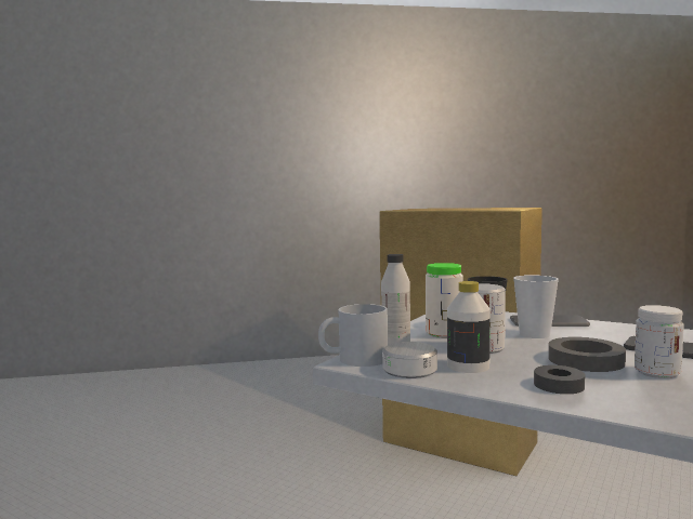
In camera coordinates, the spot at pixel (440, 283) has a depth of 100.3 cm.
The picture puts the mug @ (358, 334) at a depth of 85.5 cm.
From where the picture was taken, the can @ (409, 359) is about 79.4 cm away.
As far as I can tell, the bottle @ (468, 331) is 81.1 cm from the camera.
distance from the can @ (409, 359) to the bottle @ (468, 331) is roughly 10.0 cm
The spot at pixel (527, 234) sits 220.0 cm from the camera.
The estimated depth of the spot at pixel (93, 471) from the camera is 234.6 cm.
The camera is separated from the spot at pixel (501, 437) by 223.9 cm.
